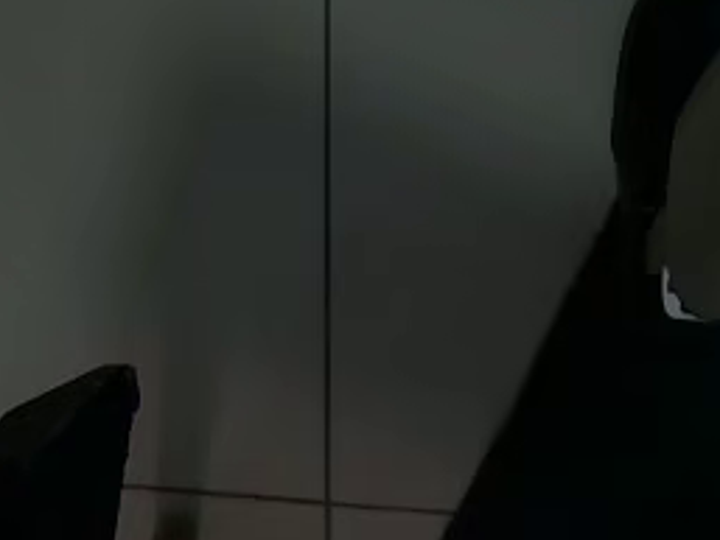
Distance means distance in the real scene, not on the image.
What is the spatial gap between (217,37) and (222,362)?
19.6 centimetres

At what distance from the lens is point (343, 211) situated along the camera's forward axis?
2.132ft

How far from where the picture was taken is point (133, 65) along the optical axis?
0.63 m

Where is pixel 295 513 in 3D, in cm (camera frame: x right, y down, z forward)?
(-4.0, 15.5, 73.0)

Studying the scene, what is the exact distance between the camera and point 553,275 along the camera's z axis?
2.125 ft

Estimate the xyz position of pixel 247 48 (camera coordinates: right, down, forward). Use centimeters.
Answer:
(-5.9, -12.0, 62.1)

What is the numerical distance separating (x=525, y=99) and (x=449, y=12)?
6.1 cm

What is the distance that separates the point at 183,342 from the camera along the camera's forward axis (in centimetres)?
69.3

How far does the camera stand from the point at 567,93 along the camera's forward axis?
23.90 inches

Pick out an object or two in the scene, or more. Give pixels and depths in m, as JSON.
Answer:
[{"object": "tile floor", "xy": [191, 23], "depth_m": 0.619}]

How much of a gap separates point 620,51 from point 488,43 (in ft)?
0.23

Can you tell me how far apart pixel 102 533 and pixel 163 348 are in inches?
23.78

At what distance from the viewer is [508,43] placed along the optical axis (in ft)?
1.97

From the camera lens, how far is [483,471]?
0.70 m

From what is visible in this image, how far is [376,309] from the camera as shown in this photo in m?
0.67
